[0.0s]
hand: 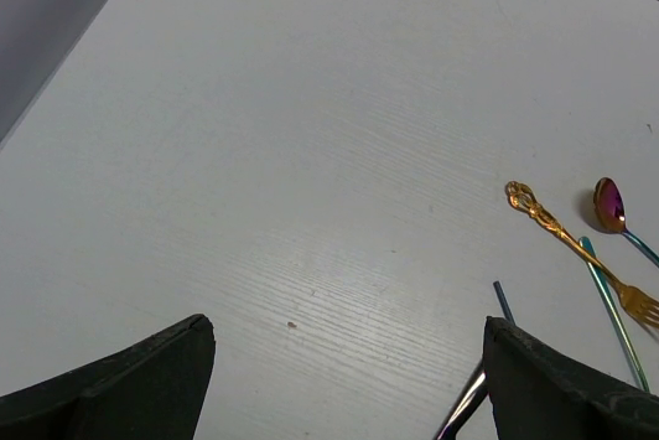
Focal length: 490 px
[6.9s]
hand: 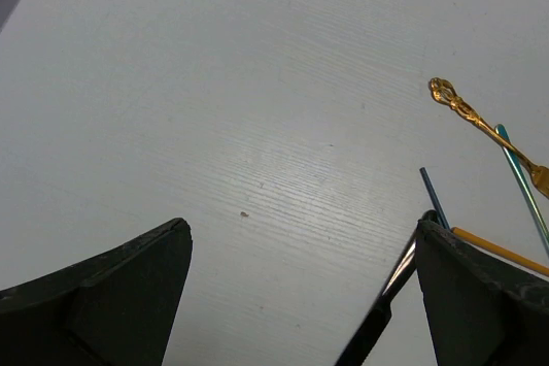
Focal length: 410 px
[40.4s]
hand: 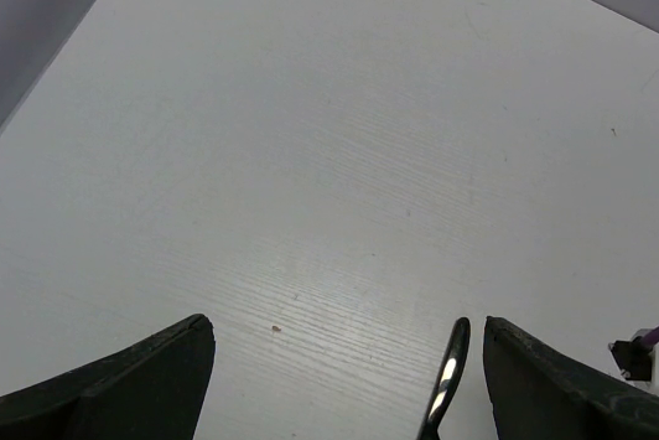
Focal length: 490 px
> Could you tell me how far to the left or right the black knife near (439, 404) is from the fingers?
Right 6.4 cm.
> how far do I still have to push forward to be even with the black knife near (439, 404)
~8.1 cm.
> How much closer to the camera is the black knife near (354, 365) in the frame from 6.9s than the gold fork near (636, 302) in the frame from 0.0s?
8.7 cm.
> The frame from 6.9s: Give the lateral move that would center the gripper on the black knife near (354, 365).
Right 3.8 cm.
